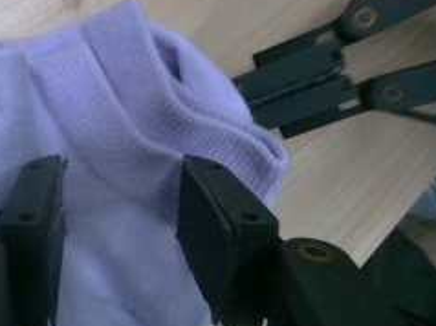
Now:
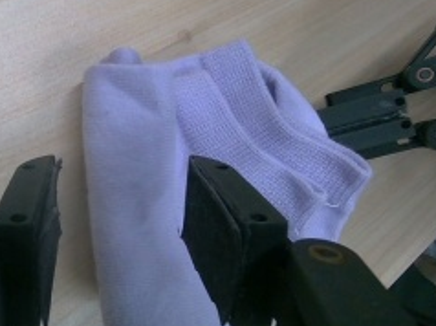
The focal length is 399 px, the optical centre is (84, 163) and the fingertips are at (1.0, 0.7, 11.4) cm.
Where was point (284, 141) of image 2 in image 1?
[183, 128]
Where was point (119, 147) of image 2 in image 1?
out of view
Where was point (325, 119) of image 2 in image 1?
[246, 90]
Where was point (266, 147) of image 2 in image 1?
[162, 137]
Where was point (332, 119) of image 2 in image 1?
[259, 86]
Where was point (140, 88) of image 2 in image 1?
out of view
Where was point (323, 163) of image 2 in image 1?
[233, 151]
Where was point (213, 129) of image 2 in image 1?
[92, 119]
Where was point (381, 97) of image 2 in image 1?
[316, 52]
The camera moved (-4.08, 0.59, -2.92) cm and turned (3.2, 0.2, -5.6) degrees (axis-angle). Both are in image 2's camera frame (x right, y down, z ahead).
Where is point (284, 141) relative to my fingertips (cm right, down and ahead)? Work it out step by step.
Match in image 1: (183, 128)
Lens distortion: small
Corrected for the turn = (183, 128) rotated by (-3.2, -0.2, 5.6) degrees = (183, 160)
Shift in x = 183 - 284 = -101 px
Pixels from centre = 183 - 84 = 99 px
Depth = (focal length * move right - pixels from centre * move ahead) / shift = (399 * (-4.08) - 99 * (-2.92)) / (-101) = (-1627.92 - (-289.08)) / (-101) = -1338.84 / (-101) = 13.3 cm
Right of the camera = (x - centre x) * depth / focal length = (284 - 84) * 13.3 / 399 = 6.7 cm
Down from the camera = (y - centre y) * depth / focal length = (141 - 163) * 13.3 / 399 = -0.7 cm
From the fingertips = (right, down, depth) - fingertips = (6.7, -0.7, 13.3) - (1.0, 0.7, 11.4) = (5.7, -1.4, 1.9) cm
Would closing now pinch that exact spot? no
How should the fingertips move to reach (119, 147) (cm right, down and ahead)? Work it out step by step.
Match in image 1: out of view, so can't triangulate
Estimated depth: about 12.3 cm
Right of the camera = (x - centre x) * depth / focal length = (119 - 84) * 12.3 / 399 = 1.1 cm
Down from the camera = (y - centre y) * depth / focal length = (147 - 163) * 12.3 / 399 = -0.5 cm
From the fingertips = (right, down, depth) - fingertips = (1.1, -0.5, 12.3) - (1.0, 0.7, 11.4) = (0.1, -1.2, 0.9) cm
Would closing now pinch that exact spot? maybe
